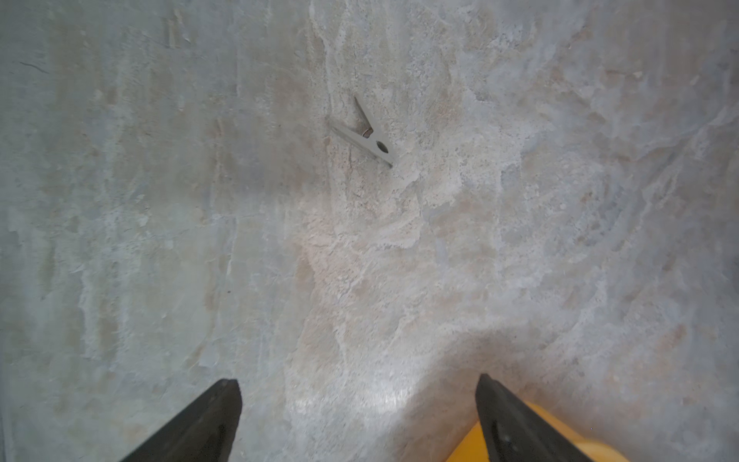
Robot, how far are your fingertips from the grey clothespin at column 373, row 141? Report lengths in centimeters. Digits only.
16.3

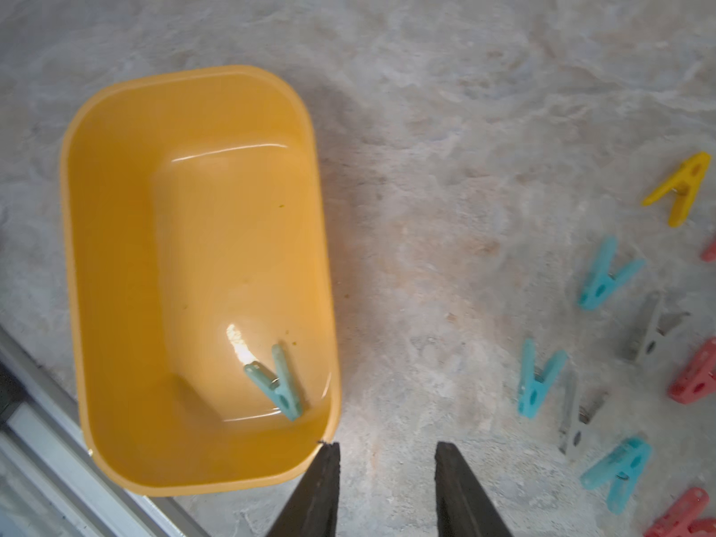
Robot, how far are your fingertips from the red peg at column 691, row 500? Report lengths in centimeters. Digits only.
29.5

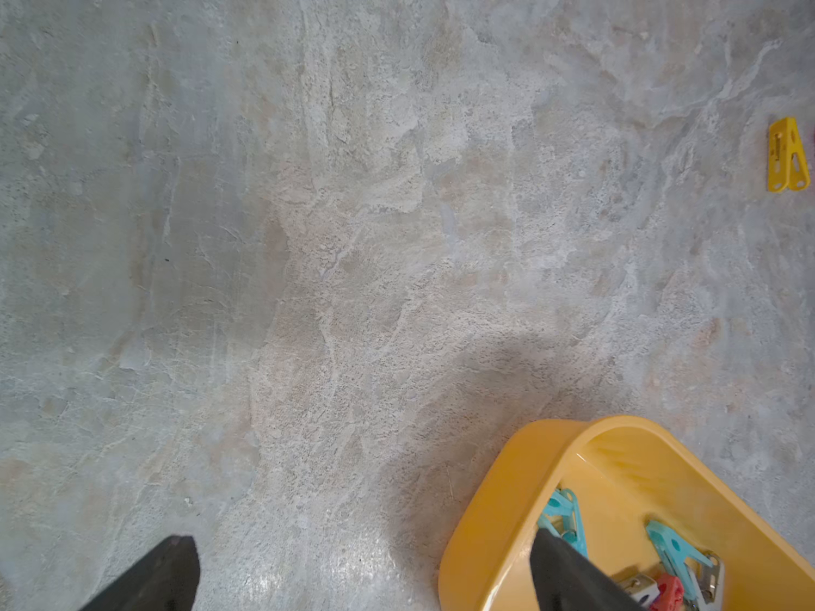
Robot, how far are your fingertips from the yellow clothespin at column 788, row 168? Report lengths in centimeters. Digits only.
44.0

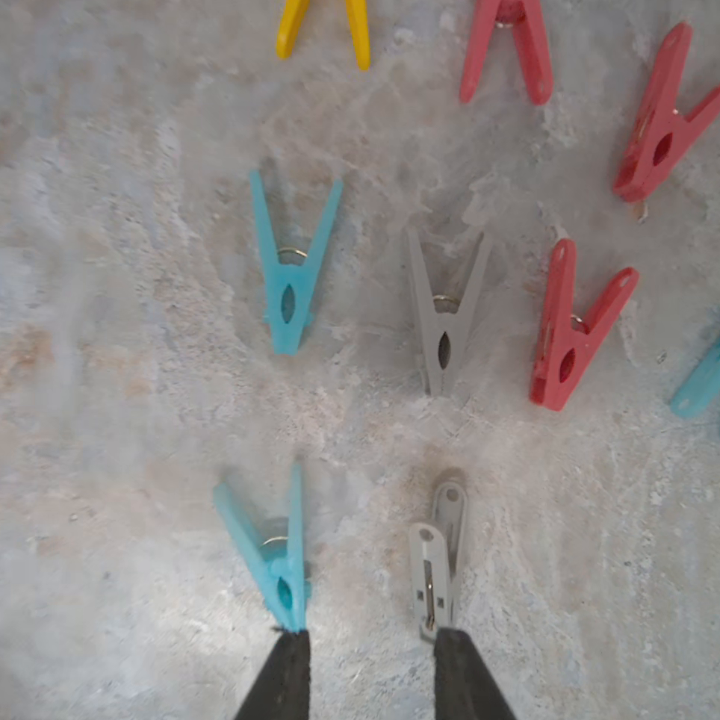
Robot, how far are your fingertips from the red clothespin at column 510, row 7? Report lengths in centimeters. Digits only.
18.3

